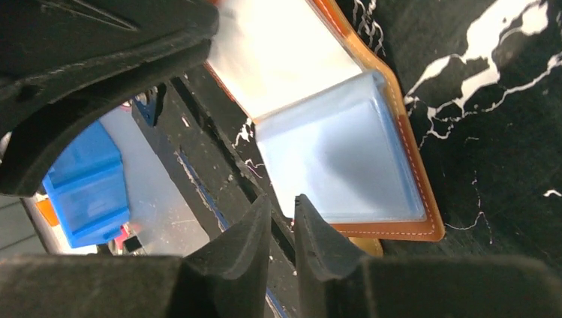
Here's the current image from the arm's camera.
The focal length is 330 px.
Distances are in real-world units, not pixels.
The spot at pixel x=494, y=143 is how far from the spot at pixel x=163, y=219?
It's about 45.3 cm.
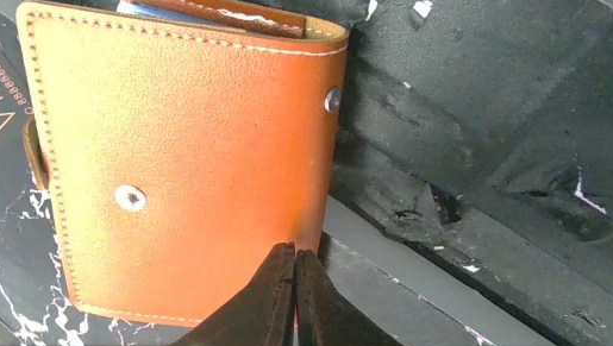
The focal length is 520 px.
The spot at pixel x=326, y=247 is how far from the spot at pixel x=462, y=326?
It's about 5.0 cm.
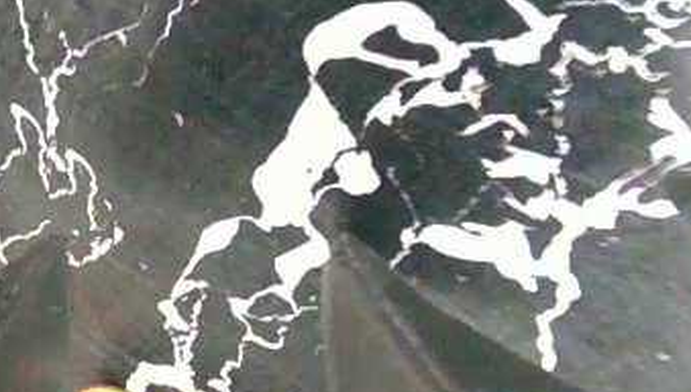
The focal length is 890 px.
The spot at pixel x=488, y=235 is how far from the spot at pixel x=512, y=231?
It's about 0.4 cm.
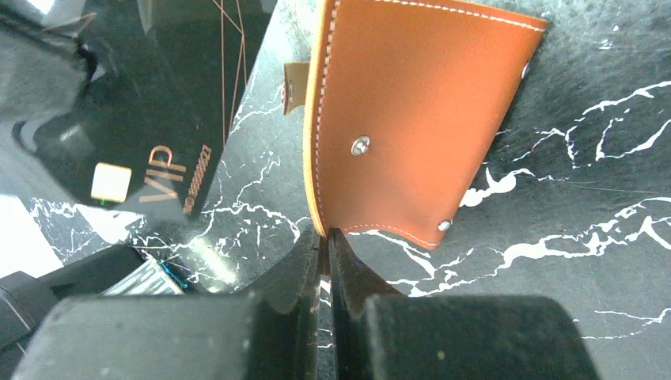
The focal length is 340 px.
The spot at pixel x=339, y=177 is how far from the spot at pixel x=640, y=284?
It's about 12.9 cm.
